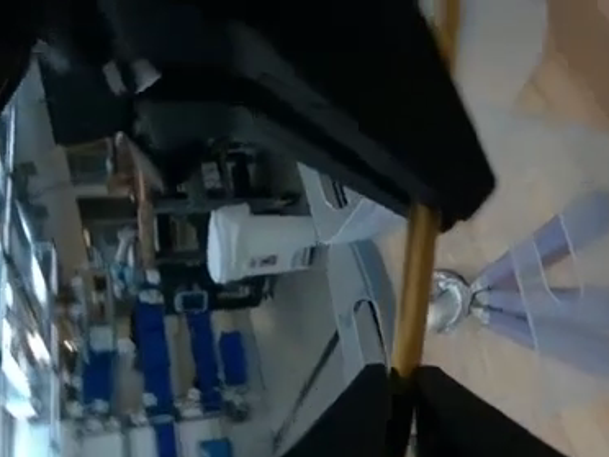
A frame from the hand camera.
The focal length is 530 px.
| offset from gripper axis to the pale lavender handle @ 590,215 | Right: 10.3 centimeters, up: 0.5 centimeters |
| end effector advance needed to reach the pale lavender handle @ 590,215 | 16.6 centimeters |
